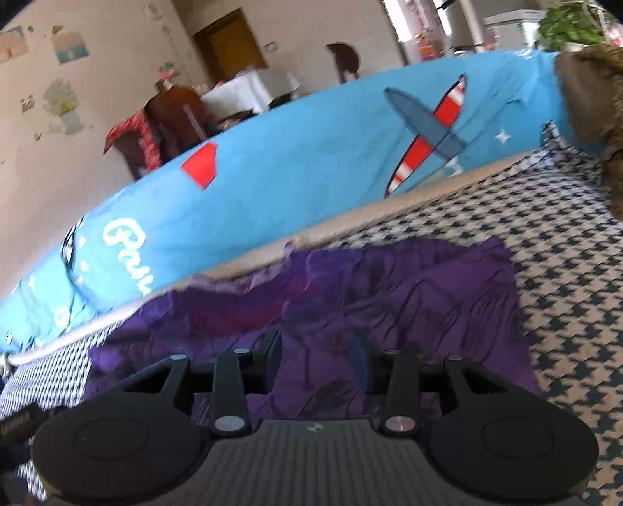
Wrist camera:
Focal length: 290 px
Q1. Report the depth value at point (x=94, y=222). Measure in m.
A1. 0.39 m

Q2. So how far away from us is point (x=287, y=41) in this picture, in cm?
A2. 292 cm

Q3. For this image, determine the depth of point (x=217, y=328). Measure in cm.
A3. 29 cm

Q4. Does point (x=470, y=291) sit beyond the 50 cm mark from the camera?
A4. no

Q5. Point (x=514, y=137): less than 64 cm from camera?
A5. yes

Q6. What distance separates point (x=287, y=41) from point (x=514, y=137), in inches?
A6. 152 in

